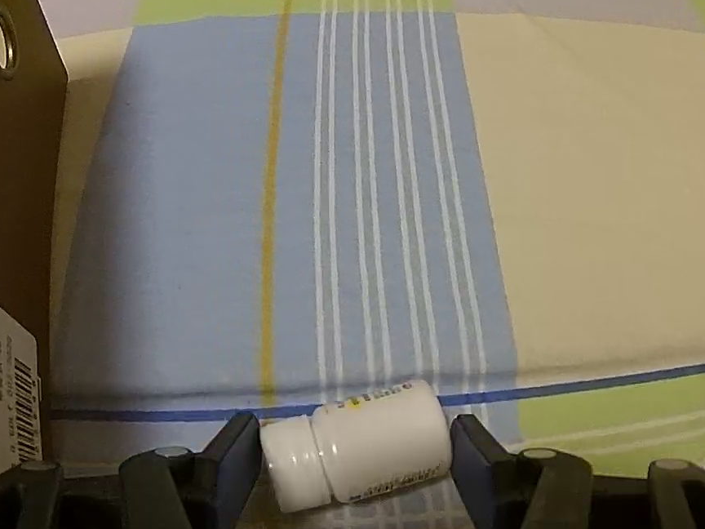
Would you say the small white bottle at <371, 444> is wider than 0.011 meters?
yep

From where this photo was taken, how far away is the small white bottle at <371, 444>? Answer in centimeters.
13 centimeters

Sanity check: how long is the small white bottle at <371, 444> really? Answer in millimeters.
42 millimeters

